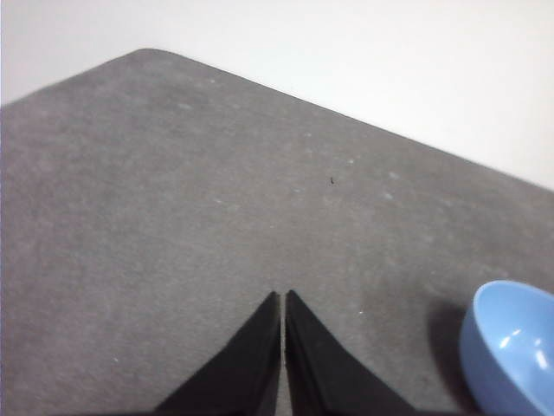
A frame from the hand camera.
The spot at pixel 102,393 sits 7.7 inches from the camera.
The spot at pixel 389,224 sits 17.1 inches from the camera.
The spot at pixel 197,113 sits 19.9 inches from the camera.
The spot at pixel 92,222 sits 11.3 inches from the camera.
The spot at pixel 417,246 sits 16.4 inches from the camera.
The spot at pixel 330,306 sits 11.8 inches from the camera.
